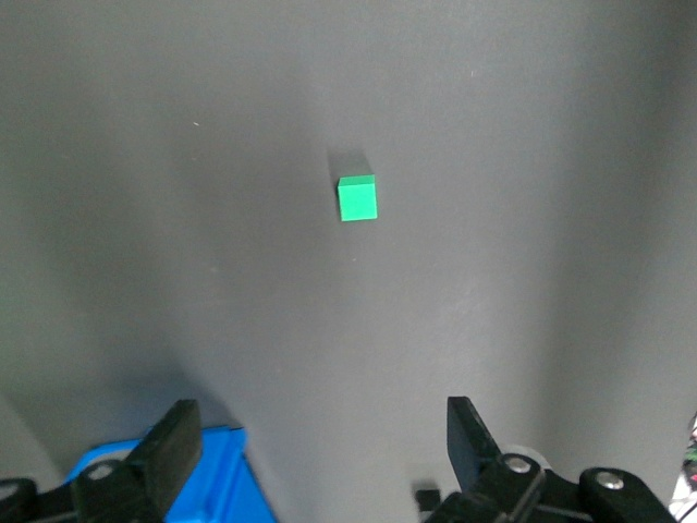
[INFO] sensor-to-point at [540, 316] distance (cm): 49.4
[INFO] camera depth of the point at [97, 205] (cm): 44.9
[INFO] the point at [504, 230] depth (from camera) (cm): 44.9
[INFO] the point at [529, 462] depth value (cm): 10.4
[INFO] Euclidean the point at [504, 230]–the point at [36, 447] (cm): 72.1
